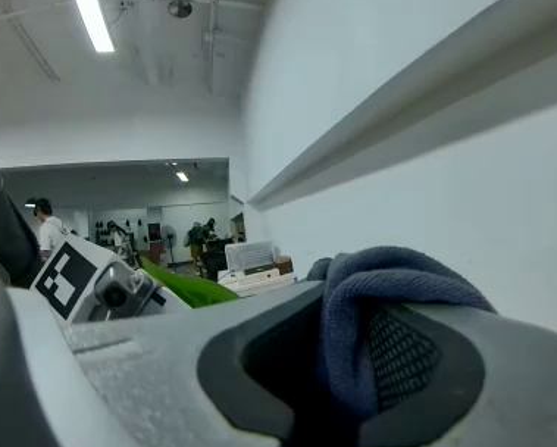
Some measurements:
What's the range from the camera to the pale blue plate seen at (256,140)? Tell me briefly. I can't spot any pale blue plate.
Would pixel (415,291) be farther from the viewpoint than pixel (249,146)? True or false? false
